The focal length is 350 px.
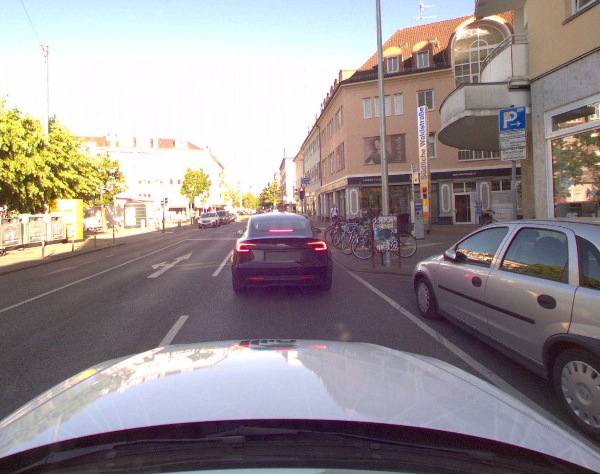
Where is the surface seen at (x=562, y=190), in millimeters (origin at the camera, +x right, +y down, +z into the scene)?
(6061, -1130, 8801)

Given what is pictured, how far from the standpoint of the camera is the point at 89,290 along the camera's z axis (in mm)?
6706

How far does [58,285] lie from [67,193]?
48.1ft

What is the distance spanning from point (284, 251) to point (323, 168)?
111ft

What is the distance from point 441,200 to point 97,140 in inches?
3005

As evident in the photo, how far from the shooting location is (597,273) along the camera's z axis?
264 cm

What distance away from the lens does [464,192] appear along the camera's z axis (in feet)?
84.9

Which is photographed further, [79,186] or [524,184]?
[79,186]

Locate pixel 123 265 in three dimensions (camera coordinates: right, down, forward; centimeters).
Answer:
(-543, 85, 1016)

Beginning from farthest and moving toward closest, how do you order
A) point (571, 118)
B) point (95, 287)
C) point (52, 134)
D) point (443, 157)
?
point (443, 157) → point (52, 134) → point (571, 118) → point (95, 287)

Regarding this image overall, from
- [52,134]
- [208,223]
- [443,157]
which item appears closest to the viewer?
[52,134]

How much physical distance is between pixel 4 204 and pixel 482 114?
20.8 metres

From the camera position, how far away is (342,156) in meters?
29.0

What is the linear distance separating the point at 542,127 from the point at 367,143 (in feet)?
61.7

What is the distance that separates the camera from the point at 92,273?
29.4ft

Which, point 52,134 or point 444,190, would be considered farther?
point 444,190

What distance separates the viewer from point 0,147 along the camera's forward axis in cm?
1345

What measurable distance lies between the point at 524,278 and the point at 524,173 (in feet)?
32.9

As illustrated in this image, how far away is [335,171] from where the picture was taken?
106ft

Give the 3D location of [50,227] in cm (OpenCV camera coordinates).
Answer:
(-1257, -47, 1619)

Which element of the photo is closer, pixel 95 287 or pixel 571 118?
pixel 95 287

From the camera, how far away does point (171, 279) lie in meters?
7.61

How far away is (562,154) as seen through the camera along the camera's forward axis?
875 cm
